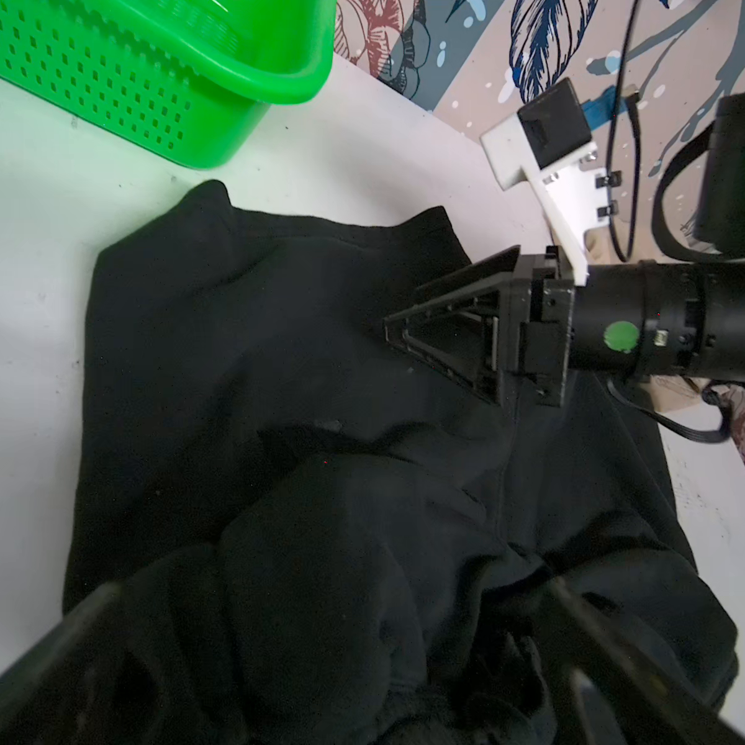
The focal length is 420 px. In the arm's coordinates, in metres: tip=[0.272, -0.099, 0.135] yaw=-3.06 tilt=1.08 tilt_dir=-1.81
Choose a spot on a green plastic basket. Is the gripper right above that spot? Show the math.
Green plastic basket: pixel (148, 66)
Going straight down, the gripper lands at: (183, 617)
Offset right in the picture ≈ -0.074 m
Offset up in the picture ≈ 0.233 m
Picture right, in the arm's axes = (cos(yaw), sin(yaw)) = (cos(-3.06), sin(-3.06)) = (-0.997, -0.082)
Picture up, in the arm's axes = (-sin(yaw), cos(yaw)) = (0.082, -0.997)
Move = offset right × picture right + offset up × picture up = -0.074 × (-0.997, -0.082) + 0.233 × (0.082, -0.997) = (0.093, -0.226) m
New position = tip + move = (0.272, -0.099) + (0.093, -0.226) = (0.365, -0.325) m
Distance to move = √(0.093² + (-0.226)²) = 0.244 m
Lined up (within 0.02 m)? 0.244 ≥ 0.02, so no
